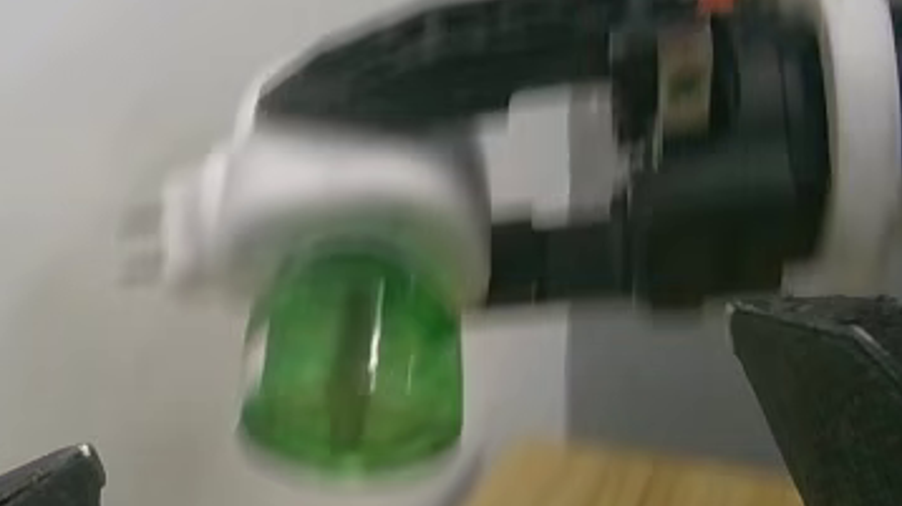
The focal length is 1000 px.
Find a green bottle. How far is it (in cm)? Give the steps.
Pixel: (356, 368)
Opposite edges: (351, 247), (351, 477)
Span in pixels = 477 − 247 = 230 px
True span ≈ 4.3 cm
Distance from the camera = focal length × true span / span in pixels = 1000 × 4.3 / 230 = 18.7 cm
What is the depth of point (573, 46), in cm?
18.1
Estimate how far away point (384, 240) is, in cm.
18.5
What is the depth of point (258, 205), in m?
0.183
